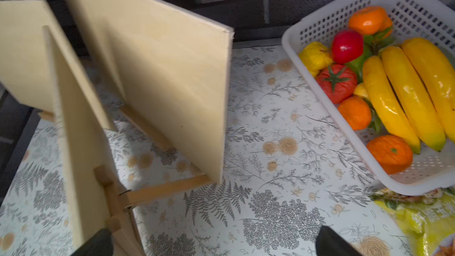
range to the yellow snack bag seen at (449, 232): 0.295m
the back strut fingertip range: 0.268m
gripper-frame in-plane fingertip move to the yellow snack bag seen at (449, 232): Right 0.341m, down 0.178m
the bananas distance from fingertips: 0.413m
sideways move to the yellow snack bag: Right 0.341m
